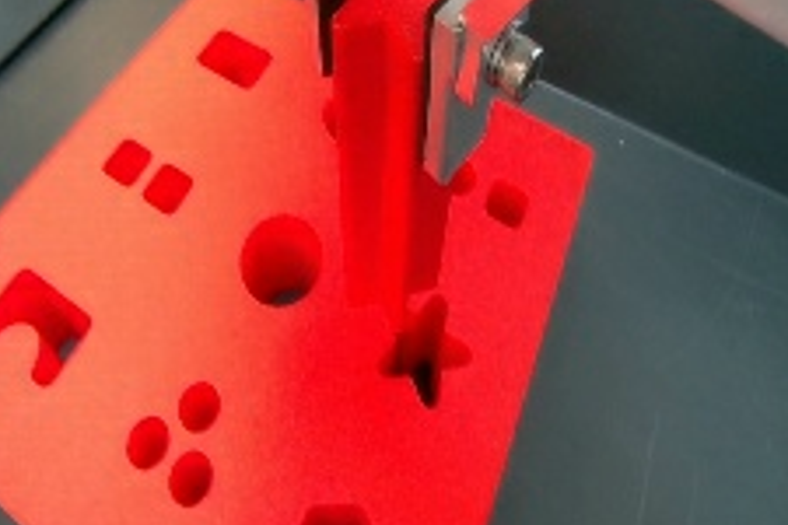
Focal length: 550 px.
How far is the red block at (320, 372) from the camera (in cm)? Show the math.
Actual span ≈ 22.9 cm
Edge pixels: (0, 211), (503, 465)
Span in the image = √((503 - 0)² + (465 - 211)²) = 563 px
Depth = focal length × actual span / span in the image = 550 × 22.9 / 563 = 22.4 cm
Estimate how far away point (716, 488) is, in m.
0.24
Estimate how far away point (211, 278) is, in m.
0.23
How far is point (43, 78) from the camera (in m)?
0.35
